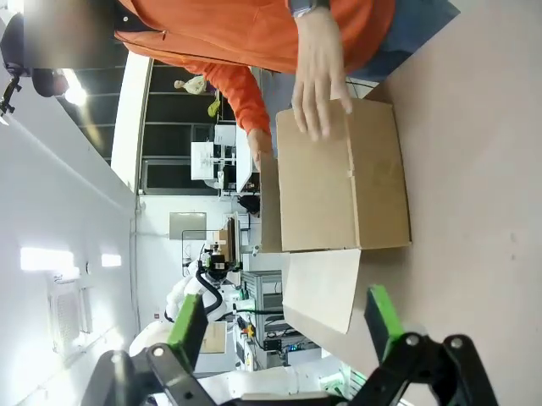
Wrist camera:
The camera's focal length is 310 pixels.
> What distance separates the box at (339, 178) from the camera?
18.7 inches
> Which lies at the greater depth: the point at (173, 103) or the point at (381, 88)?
the point at (173, 103)
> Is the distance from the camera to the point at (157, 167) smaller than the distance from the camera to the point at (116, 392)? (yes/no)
no
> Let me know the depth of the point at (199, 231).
205.2 inches
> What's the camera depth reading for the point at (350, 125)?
18.1 inches
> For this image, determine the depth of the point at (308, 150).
20.3 inches
